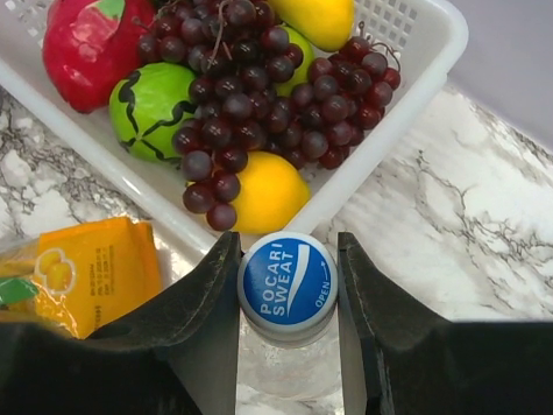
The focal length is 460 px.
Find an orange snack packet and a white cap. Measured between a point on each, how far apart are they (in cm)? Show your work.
Orange snack packet: at (72, 280), depth ≈ 29.0 cm
White cap: at (288, 275), depth ≈ 12.0 cm
Offset across the image ≈ 15.1 cm
Depth offset = 29.0 − 12.0 = 17.0 cm
Straight-line distance = √(offset across the image² + depth offset²) = √(15.1² + 17.0²) = 22.7 cm
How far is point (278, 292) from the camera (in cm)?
11.9
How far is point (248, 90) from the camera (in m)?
0.33
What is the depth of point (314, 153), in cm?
35.7
